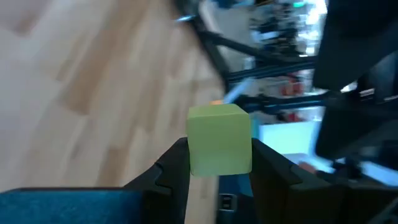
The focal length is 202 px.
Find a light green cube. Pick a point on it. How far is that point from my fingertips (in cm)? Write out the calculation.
Where the fingertips would meet: pixel (219, 149), depth ≈ 11.0 cm
Light green cube: pixel (219, 140), depth ≈ 9.1 cm
Ahead = object depth - fingertip depth = 9.1 - 11.0 = -1.9 cm
Right of the fingertips ≈ -0.2 cm
Down from the fingertips ≈ -0.7 cm
Distance = sqrt(ahead^2 + right^2 + down^2) = sqrt((-1.9)^2 + (-0.2)^2 + (-0.7)^2) = 2.0 cm
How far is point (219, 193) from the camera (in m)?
0.59
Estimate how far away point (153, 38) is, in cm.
39.8
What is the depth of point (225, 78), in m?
0.76
